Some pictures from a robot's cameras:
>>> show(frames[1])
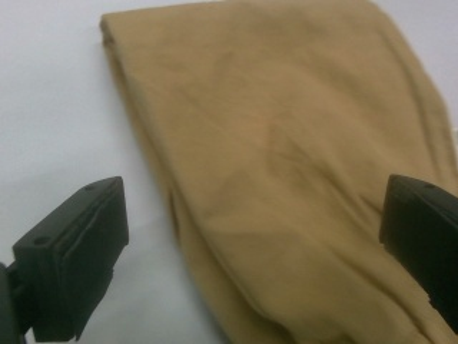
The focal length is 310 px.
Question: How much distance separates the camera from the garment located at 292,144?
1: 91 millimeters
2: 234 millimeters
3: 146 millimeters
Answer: 3

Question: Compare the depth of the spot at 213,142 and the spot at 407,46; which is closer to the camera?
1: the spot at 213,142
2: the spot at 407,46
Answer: 1

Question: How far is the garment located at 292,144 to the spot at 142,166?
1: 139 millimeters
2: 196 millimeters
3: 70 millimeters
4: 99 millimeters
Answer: 3

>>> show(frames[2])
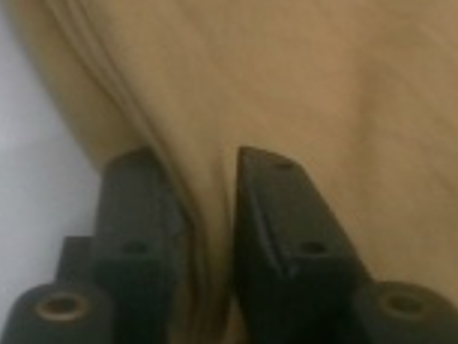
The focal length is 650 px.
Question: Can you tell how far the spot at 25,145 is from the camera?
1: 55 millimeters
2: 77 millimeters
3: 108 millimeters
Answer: 3

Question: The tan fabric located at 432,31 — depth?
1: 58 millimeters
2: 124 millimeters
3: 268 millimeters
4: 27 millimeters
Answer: 2

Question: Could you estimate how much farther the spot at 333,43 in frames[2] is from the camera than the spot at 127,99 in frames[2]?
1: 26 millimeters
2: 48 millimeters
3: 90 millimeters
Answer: 1

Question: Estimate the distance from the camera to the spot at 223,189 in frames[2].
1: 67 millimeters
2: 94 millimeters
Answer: 2

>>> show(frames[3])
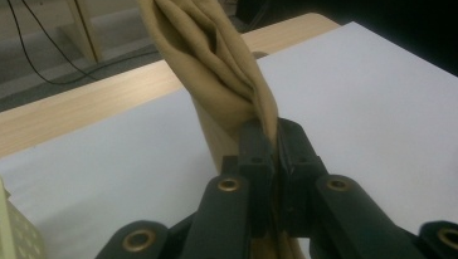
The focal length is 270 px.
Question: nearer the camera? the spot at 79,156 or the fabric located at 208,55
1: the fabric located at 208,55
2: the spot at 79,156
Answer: 1

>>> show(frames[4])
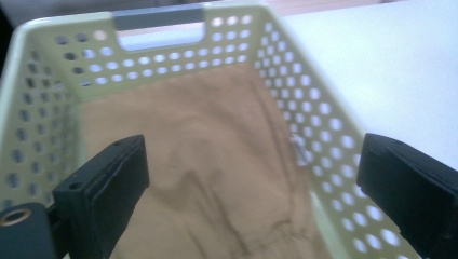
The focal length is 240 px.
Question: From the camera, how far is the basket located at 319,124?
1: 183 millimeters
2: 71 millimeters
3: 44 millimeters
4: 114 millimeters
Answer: 1

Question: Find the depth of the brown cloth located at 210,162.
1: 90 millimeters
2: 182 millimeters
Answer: 2

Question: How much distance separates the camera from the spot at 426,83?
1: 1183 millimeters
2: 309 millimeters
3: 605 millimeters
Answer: 2

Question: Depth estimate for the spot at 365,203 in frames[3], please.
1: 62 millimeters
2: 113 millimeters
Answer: 1

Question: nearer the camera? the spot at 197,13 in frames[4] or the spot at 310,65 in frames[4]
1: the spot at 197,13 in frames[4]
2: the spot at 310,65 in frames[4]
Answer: 2

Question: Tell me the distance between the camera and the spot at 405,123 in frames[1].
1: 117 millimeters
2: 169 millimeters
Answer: 2

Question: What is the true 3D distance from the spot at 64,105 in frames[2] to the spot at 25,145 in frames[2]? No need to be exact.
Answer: 18 millimeters

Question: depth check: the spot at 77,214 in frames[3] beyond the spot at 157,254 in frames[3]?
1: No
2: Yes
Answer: 2

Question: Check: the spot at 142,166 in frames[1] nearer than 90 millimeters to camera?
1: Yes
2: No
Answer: 2

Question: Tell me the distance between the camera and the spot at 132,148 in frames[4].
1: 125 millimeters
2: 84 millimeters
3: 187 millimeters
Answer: 2

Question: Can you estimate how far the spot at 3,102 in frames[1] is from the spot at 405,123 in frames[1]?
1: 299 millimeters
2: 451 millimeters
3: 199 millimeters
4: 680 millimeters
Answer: 3

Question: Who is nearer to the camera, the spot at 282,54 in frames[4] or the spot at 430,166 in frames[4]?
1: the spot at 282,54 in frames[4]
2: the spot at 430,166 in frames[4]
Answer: 2

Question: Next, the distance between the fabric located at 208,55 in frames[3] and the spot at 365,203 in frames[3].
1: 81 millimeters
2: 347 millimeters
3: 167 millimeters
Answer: 1

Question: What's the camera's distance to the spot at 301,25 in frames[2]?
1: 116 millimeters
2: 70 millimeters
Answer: 1

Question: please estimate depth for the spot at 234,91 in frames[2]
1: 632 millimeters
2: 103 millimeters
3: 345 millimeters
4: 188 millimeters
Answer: 2

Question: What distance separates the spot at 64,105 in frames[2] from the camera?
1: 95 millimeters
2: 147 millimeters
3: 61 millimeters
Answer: 1

